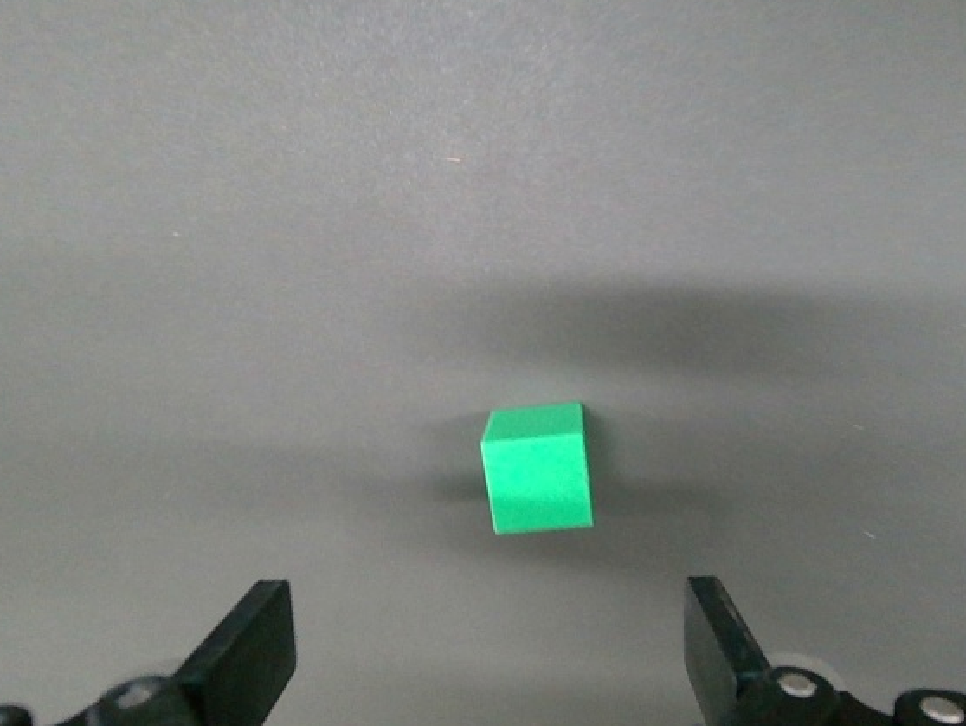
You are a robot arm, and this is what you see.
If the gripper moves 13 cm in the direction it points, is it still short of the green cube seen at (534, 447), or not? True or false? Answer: False
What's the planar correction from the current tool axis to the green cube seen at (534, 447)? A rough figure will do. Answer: Right: 1 cm, up: 3 cm
